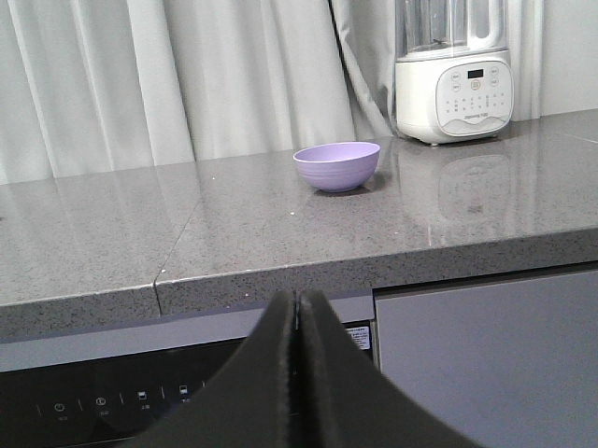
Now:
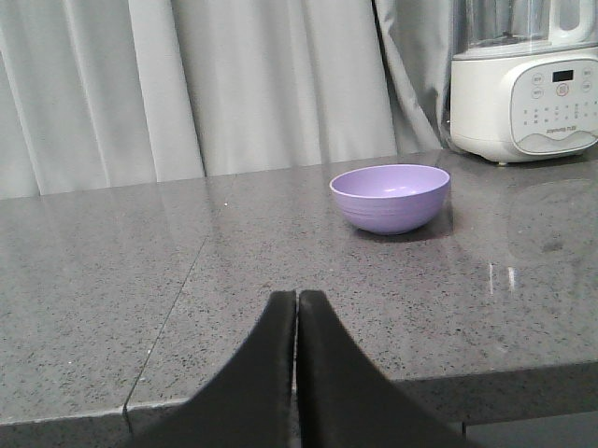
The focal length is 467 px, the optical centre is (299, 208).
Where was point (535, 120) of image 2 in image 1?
[456, 109]
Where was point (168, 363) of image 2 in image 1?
[180, 263]
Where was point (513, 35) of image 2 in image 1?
[442, 42]
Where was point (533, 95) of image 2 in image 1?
[453, 89]
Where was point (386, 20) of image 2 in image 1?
[343, 29]
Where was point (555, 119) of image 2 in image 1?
[471, 108]
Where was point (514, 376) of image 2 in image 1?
[397, 257]
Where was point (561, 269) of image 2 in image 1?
[447, 205]
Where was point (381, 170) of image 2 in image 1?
[333, 146]
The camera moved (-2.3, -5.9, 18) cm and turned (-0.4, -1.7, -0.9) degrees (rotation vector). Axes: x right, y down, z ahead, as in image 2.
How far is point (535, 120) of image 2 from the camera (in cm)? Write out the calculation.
In image 1: (456, 109)
Lens distortion: small
Without the rotation = (456, 109) rotated by (0.4, 1.7, 0.9) degrees = (473, 107)
Disparity in x = 473 − 535 = -62 px
Pixels from centre = 473 − 299 = 174 px
Depth = (focal length × move right − pixels from centre × move ahead) ÷ disparity = (467 × (-2.3) − 174 × 18) ÷ (-62) = (-1074.1 − 3132) ÷ (-62) = -4206.1 ÷ (-62) = 67.8 cm
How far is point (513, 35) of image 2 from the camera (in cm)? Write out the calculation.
In image 1: (442, 42)
Lens distortion: small
Without the rotation = (442, 42) rotated by (0.4, 1.7, 0.9) degrees = (460, 39)
Disparity in x = 460 − 513 = -53 px
Pixels from centre = 460 − 299 = 161 px
Depth = (focal length × move right − pixels from centre × move ahead) ÷ disparity = (467 × (-2.3) − 161 × 18) ÷ (-53) = (-1074.1 − 2898) ÷ (-53) = -3972.1 ÷ (-53) = 74.9 cm
